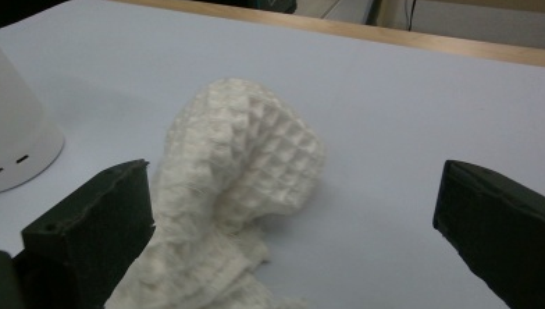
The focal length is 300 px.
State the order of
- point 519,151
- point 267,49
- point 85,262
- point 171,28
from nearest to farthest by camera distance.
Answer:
point 85,262
point 519,151
point 267,49
point 171,28

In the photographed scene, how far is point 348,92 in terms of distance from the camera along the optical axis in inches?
11.71

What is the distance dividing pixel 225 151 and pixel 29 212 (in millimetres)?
175

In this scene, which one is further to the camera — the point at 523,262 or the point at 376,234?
the point at 376,234

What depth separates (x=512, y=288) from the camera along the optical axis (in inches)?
2.65

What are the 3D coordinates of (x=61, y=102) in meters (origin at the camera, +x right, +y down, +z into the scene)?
(-0.221, -0.055, 0.311)

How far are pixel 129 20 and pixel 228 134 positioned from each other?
0.417 metres

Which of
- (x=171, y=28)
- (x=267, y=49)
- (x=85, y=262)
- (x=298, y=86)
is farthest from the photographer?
(x=171, y=28)

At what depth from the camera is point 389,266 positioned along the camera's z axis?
176mm

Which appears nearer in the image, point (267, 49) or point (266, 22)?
point (267, 49)

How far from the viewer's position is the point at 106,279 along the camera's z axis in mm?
69

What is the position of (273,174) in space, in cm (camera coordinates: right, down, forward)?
(0.0, 1.2, 17.4)

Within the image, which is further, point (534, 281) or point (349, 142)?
point (349, 142)

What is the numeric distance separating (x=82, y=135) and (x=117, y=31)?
0.756 ft

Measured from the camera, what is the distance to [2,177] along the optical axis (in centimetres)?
22.0

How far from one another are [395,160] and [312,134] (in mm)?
85

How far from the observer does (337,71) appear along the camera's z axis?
1.062 ft

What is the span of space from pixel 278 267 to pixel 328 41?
0.291 metres

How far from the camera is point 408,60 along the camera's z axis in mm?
332

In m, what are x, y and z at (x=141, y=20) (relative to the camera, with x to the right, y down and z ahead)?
(-0.200, -0.204, 0.454)

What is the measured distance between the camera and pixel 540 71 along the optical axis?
0.305 meters

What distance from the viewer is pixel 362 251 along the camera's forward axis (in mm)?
183

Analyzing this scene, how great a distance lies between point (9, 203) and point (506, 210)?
29.2cm
